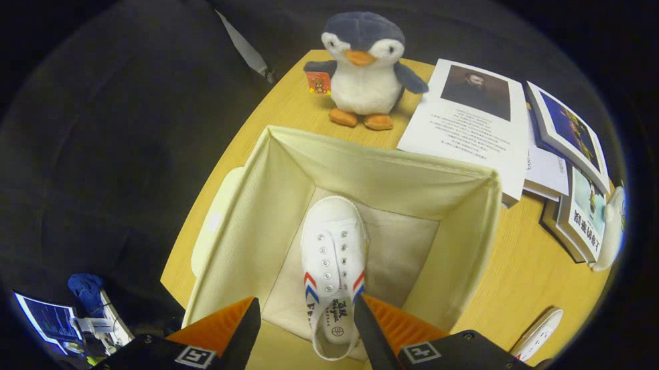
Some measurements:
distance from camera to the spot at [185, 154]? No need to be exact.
~0.64 meters
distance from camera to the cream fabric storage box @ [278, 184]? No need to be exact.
~0.22 meters
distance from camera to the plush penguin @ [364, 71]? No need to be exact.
~0.25 meters
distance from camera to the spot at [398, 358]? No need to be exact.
~0.06 meters
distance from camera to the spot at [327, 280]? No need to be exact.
~0.24 meters
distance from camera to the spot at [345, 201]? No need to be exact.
~0.28 meters
